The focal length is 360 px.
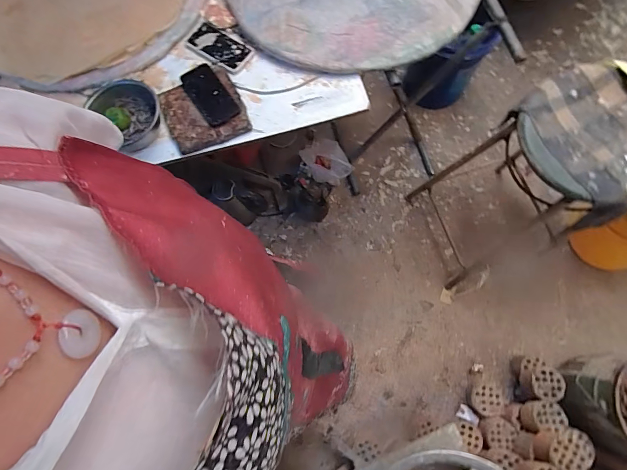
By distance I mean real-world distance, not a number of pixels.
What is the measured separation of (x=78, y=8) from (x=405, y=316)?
1.36 metres

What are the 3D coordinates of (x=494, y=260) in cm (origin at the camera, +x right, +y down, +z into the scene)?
(69.6, 10.0, 138.9)

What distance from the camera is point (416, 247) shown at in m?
1.43

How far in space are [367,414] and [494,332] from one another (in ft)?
1.78

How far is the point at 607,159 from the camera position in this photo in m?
0.80

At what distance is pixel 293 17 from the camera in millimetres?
871

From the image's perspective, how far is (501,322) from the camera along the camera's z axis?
1.31 metres

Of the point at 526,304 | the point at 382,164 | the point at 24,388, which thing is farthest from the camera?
the point at 382,164

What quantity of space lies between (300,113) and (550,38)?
149.4 cm

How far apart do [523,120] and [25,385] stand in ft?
3.19

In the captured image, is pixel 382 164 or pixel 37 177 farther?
pixel 382 164

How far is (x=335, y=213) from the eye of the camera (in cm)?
147.3

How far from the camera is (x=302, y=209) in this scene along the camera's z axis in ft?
4.76

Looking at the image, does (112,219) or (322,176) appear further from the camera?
(322,176)

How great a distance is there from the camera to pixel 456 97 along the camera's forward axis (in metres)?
1.59

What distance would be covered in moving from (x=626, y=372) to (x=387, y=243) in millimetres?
800

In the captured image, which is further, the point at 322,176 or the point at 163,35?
the point at 322,176

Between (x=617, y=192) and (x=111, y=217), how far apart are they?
0.97m

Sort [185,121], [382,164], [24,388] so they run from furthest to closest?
[382,164] → [185,121] → [24,388]

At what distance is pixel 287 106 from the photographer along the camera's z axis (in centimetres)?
82.6

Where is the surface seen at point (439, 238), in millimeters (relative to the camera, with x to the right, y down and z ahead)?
(497, 15, 1428)

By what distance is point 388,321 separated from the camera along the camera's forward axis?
134.0 centimetres

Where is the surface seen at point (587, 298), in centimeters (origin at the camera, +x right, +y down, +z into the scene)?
(106.9, 24.8, 140.8)
